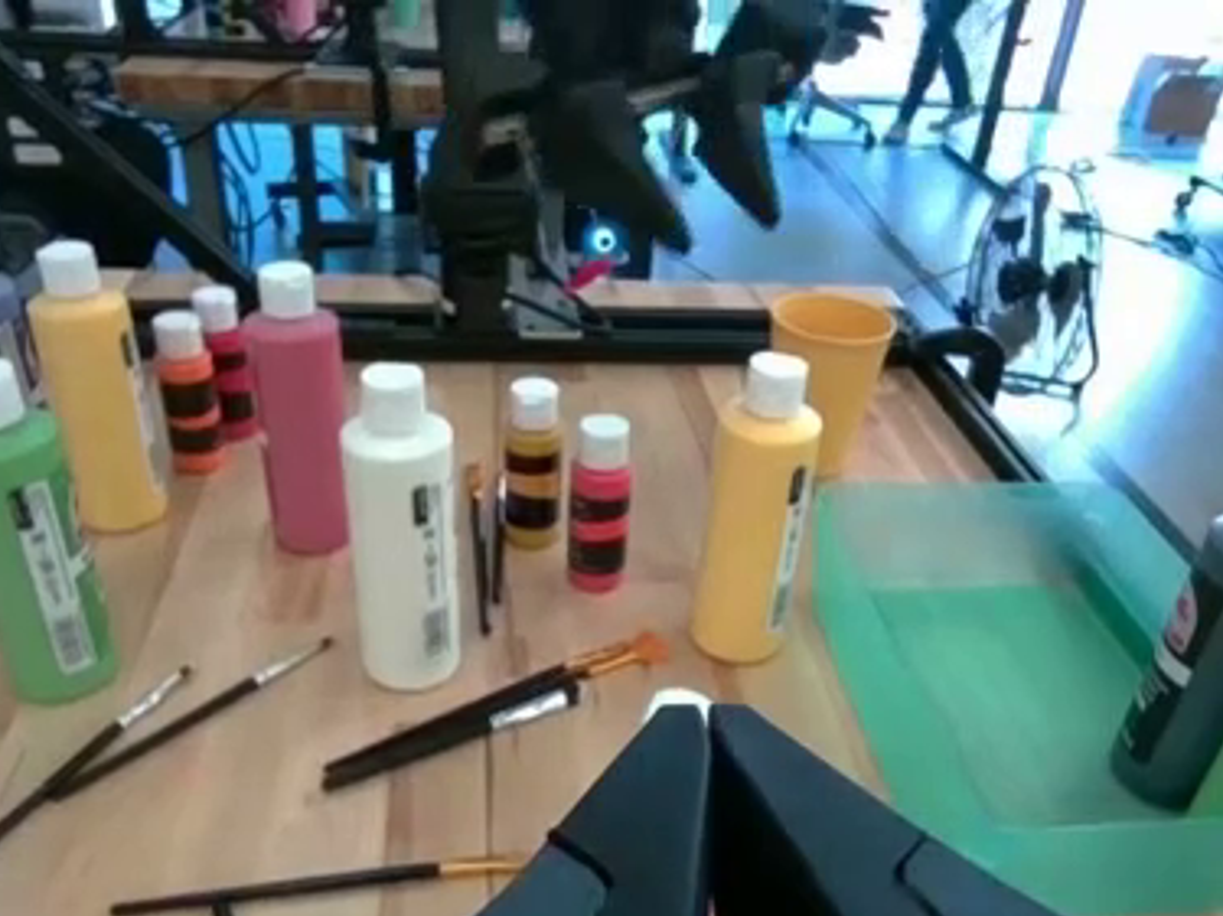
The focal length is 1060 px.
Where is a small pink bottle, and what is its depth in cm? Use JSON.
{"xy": [291, 330], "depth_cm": 54.0}
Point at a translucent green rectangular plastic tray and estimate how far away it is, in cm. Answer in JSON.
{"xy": [996, 588], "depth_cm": 62.8}
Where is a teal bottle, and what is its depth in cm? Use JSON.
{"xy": [1, 467], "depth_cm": 43.1}
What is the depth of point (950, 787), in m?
0.42
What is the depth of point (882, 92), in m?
4.68
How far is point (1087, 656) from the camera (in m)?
0.58
